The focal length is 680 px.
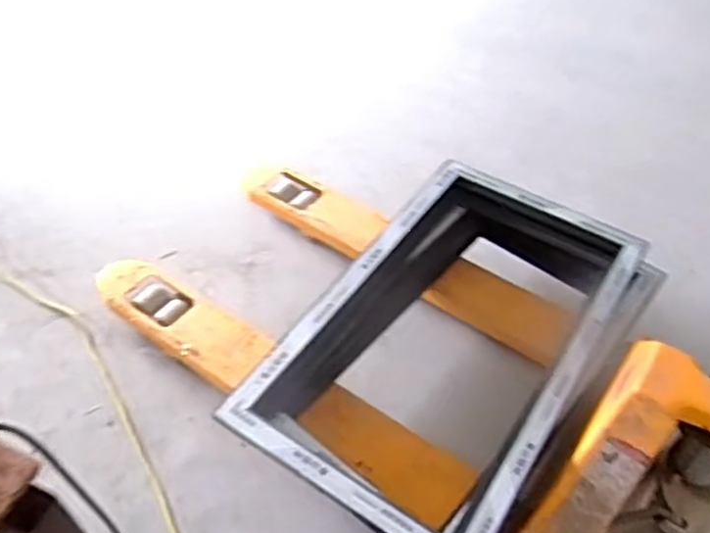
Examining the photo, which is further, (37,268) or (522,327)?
(37,268)

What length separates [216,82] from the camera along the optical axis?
2542 millimetres

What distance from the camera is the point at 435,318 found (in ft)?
5.70

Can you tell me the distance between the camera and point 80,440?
5.667ft

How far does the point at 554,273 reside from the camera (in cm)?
176.2

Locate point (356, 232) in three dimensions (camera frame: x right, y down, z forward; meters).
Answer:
(0.008, -0.101, 2.005)

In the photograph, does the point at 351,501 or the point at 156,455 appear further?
the point at 156,455

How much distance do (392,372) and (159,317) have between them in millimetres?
608

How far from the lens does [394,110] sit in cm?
234.8

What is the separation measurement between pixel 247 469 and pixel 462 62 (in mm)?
1587

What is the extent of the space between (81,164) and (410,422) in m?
1.37

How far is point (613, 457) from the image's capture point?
121.2cm

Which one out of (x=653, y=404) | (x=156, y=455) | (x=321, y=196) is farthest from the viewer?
(x=321, y=196)

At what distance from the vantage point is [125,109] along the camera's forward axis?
8.050 ft

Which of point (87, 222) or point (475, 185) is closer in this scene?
point (475, 185)

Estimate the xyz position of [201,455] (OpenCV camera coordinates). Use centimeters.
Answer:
(-34.9, 42.8, 159.2)

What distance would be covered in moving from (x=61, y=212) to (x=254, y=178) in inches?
23.16

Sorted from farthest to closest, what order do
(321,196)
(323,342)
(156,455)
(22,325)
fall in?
(321,196)
(22,325)
(156,455)
(323,342)

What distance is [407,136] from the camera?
7.704 ft

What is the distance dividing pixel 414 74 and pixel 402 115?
0.15 m

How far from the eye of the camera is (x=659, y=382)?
3.907 ft

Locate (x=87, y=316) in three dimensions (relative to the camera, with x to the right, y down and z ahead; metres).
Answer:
(-0.703, 0.130, 1.837)

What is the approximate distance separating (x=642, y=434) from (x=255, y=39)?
201.2 centimetres
